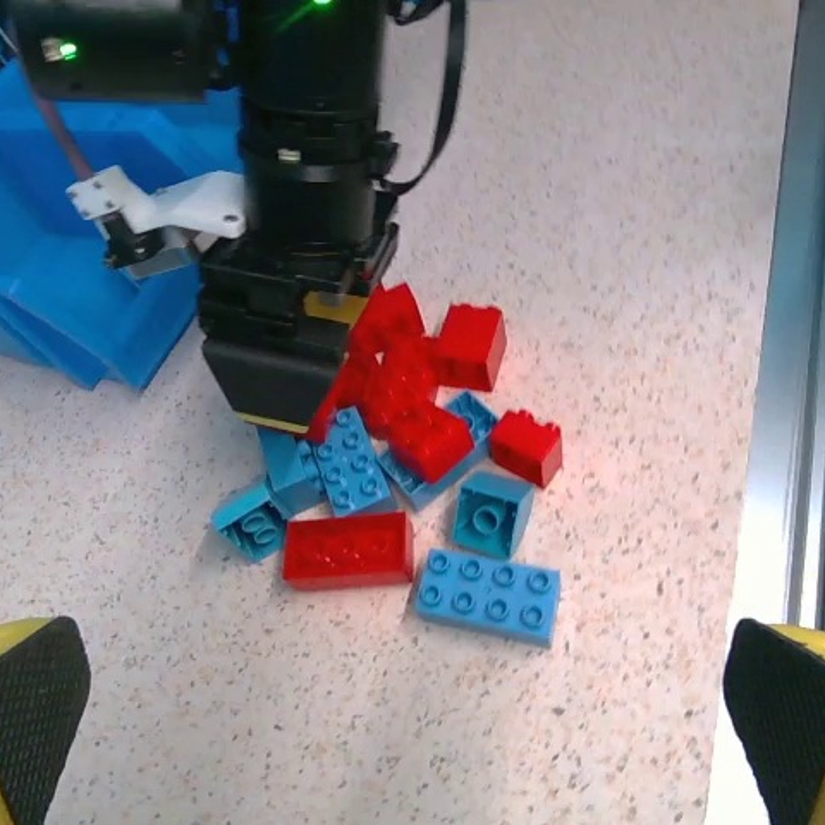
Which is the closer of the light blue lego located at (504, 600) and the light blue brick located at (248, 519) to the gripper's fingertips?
The light blue lego

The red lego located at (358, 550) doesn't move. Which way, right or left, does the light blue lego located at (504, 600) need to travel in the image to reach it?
Left

